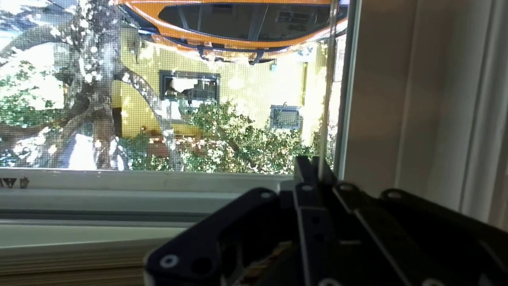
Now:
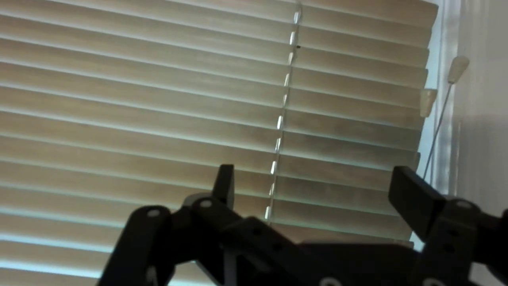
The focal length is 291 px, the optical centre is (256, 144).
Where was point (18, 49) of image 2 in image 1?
out of view
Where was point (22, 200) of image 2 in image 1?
out of view
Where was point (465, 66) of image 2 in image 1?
out of view
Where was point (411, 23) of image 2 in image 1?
out of view
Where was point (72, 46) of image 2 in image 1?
out of view
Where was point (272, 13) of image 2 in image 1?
out of view
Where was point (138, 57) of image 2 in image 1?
out of view
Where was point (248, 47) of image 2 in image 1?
out of view
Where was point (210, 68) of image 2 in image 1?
out of view
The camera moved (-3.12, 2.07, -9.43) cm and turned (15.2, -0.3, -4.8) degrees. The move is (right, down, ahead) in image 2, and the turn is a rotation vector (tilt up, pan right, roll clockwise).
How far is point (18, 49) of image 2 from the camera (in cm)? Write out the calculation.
Same point in image 1: out of view, so can't triangulate
Estimated depth ≈ 22.9 cm
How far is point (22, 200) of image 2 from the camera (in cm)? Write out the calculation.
Same point in image 1: out of view, so can't triangulate
Estimated depth ≈ 22.2 cm
